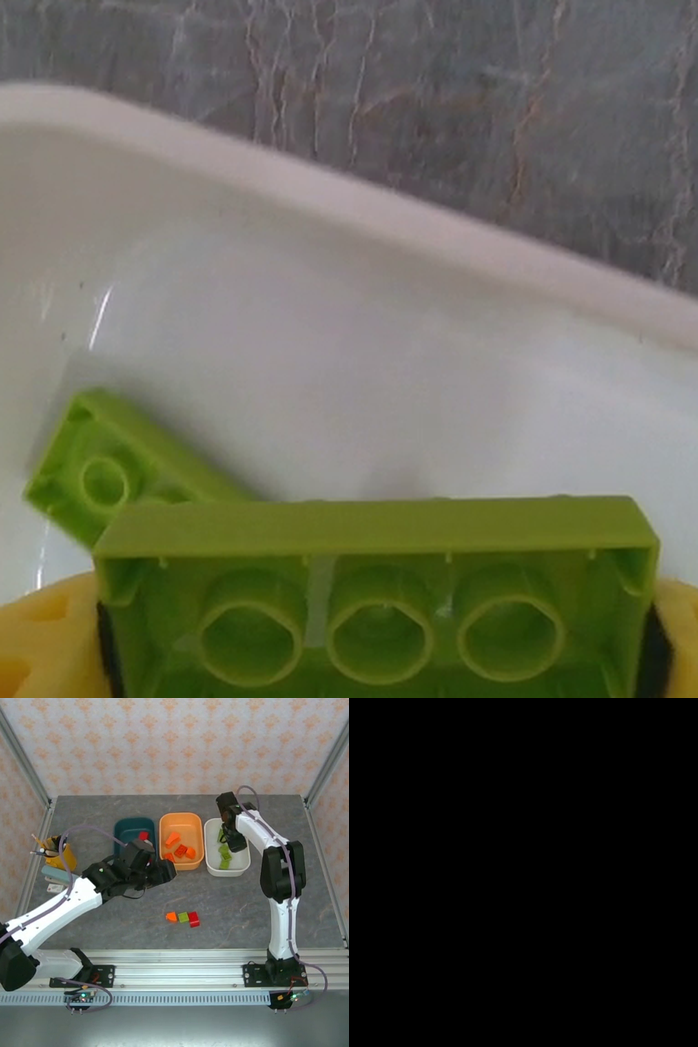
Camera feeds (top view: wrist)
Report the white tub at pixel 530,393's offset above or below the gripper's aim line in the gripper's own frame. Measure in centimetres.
0.1 up
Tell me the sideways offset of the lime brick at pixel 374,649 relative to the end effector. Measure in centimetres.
0.2 left
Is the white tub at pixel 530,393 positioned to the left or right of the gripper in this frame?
right
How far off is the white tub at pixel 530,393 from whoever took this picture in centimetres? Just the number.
14.5
